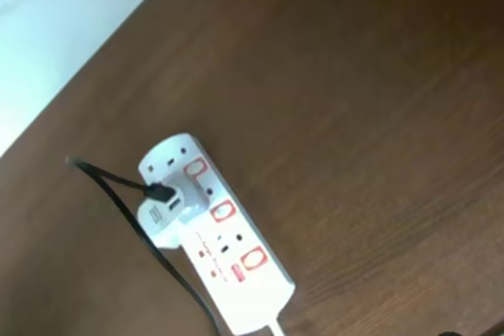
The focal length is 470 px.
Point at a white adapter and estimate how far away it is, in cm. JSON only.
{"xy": [202, 223], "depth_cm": 44.2}
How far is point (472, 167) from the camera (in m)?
0.370
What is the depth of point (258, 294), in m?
0.403
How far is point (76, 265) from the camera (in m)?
0.541
